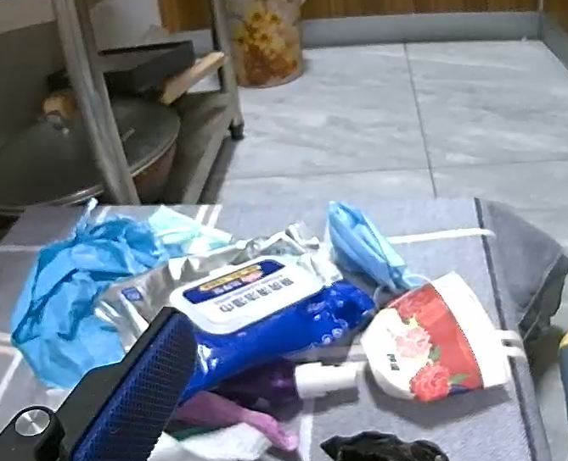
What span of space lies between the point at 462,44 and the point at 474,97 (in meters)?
0.39

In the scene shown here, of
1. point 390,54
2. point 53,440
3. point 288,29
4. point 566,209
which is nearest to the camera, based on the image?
point 53,440

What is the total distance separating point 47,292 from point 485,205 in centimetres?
37.5

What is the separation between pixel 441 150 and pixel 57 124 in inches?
27.64

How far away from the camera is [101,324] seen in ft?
1.07

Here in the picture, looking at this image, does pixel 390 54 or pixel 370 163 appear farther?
pixel 390 54

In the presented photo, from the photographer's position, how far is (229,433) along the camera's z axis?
29.3 cm

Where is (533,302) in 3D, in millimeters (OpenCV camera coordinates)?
(243, 77, 475)

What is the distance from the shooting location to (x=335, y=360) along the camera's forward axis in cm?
34.8

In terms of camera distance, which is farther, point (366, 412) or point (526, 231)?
point (526, 231)

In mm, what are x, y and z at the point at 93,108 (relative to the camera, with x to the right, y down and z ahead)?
(-205, -120, 517)

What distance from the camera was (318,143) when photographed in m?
1.08

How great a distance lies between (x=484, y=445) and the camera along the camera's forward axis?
272 millimetres

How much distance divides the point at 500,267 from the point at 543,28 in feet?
4.33

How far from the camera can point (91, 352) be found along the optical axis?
12.15 inches

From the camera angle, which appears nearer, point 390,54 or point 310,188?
point 310,188

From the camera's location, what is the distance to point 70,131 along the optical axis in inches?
28.03

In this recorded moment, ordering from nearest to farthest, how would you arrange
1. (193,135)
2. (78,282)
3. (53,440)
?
(53,440)
(78,282)
(193,135)

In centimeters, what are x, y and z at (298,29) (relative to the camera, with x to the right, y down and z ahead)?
(2.5, -53.1, 132.4)

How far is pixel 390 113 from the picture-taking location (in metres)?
1.14

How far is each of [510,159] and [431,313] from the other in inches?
27.98

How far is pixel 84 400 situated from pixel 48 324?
0.898 ft

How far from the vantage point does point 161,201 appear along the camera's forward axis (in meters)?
0.77
